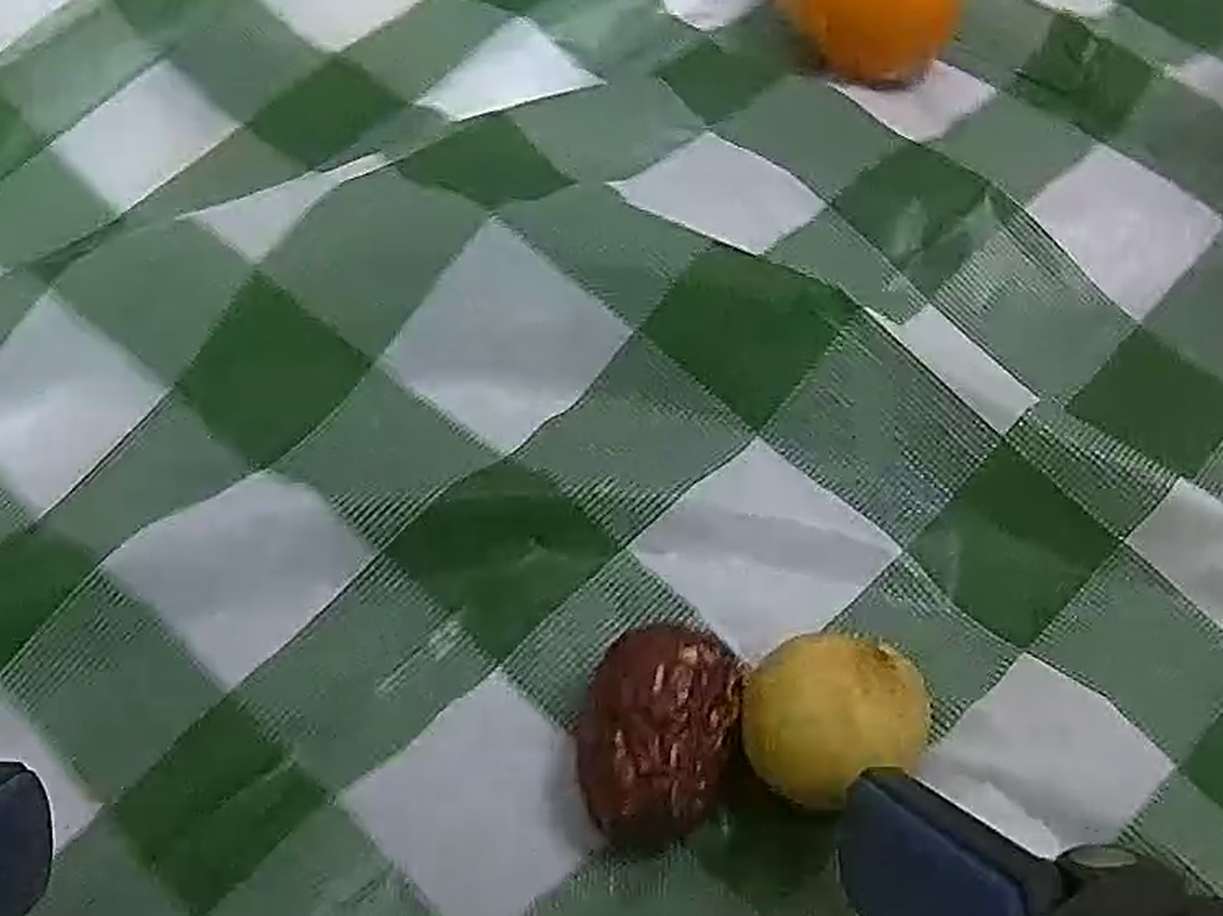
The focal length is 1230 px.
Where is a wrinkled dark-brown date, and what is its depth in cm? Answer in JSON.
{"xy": [666, 692], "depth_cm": 16.7}
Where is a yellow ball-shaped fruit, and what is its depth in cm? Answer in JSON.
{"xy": [838, 707], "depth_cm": 15.8}
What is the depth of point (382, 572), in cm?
19.6
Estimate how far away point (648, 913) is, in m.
0.161
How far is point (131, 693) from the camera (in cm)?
19.2
